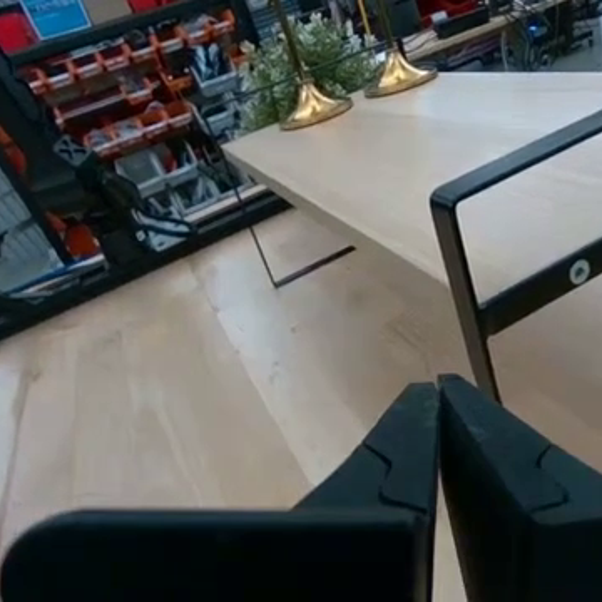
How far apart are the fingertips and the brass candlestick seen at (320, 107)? 38.7 cm
